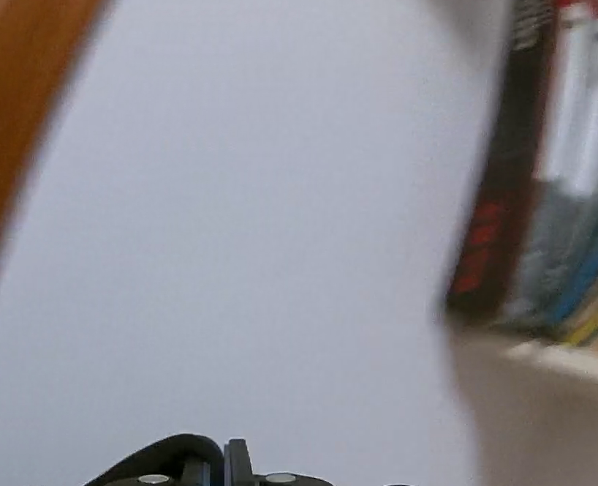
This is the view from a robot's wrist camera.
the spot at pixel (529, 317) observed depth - 39.5 centimeters
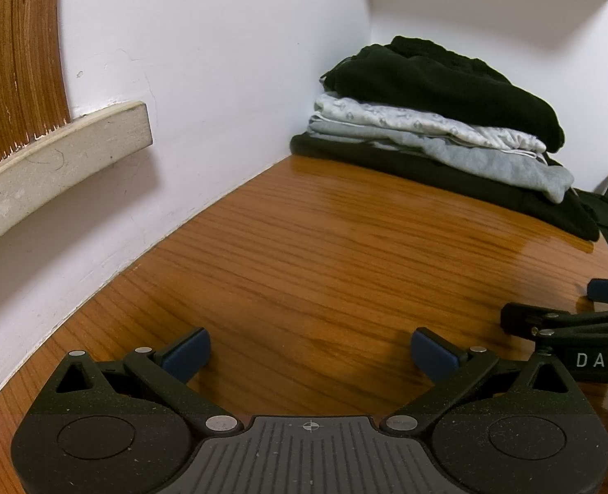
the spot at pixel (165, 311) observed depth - 19.4 centimeters
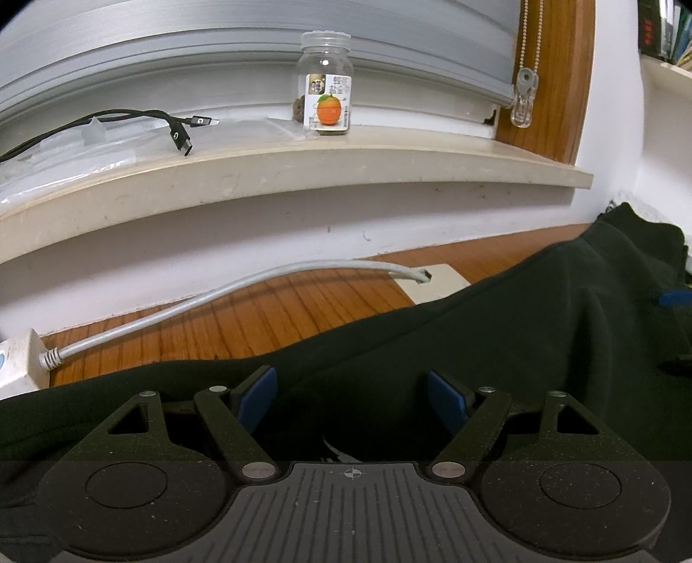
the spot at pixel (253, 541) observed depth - 3.9 centimeters
